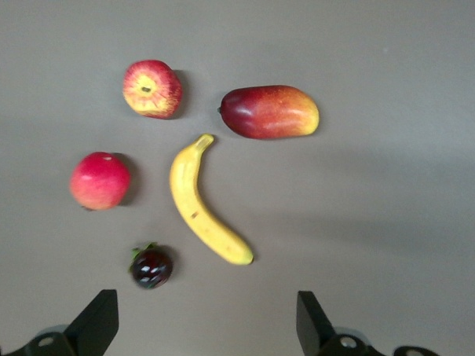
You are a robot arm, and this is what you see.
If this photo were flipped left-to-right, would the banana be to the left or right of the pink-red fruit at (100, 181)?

Left

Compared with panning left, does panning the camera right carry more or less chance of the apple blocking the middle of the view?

Less

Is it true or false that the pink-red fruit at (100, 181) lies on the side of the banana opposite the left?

False

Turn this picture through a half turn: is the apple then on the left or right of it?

Right

